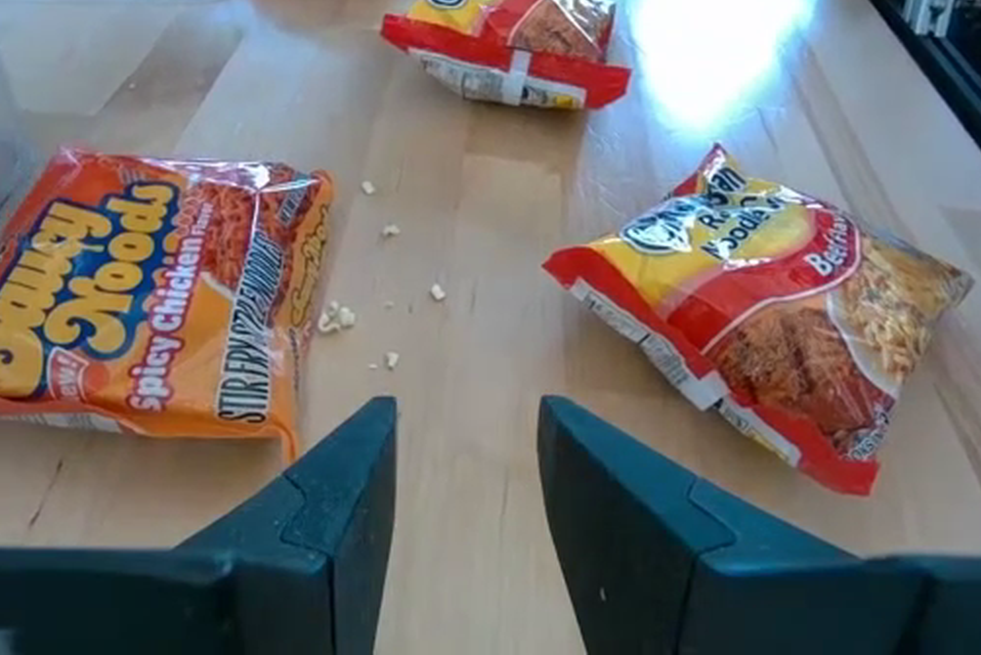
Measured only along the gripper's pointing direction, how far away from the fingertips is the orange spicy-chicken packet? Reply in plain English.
Moving straight along its axis, the tool tip reaches the level of the orange spicy-chicken packet after 0.085 m.
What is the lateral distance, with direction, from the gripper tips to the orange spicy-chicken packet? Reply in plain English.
The side-to-side move that centers the gripper on the orange spicy-chicken packet is 0.092 m to the left.
